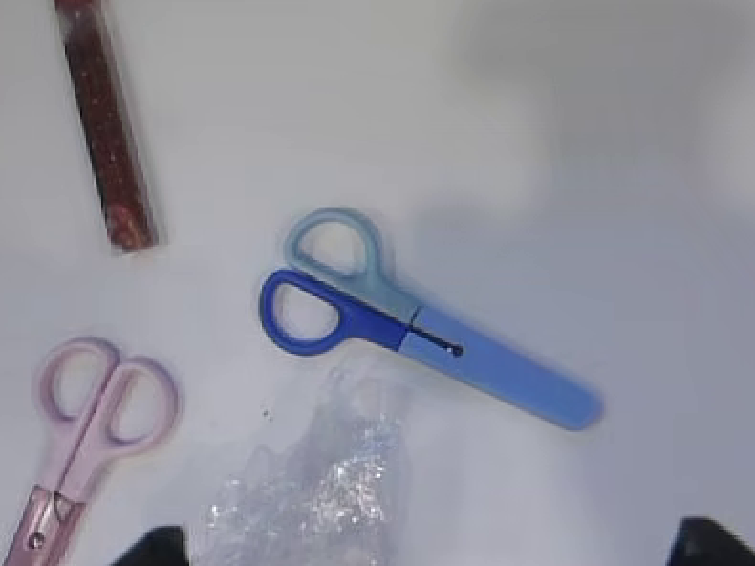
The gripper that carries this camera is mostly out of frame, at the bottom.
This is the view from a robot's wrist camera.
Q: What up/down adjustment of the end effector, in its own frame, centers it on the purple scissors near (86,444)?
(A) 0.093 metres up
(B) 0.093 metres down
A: B
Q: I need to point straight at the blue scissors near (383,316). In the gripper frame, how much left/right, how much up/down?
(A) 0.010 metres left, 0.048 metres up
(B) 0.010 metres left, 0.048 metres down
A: B
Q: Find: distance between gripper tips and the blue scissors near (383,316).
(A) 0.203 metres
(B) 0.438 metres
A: A
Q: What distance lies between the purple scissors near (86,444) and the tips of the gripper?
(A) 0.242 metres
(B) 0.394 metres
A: A
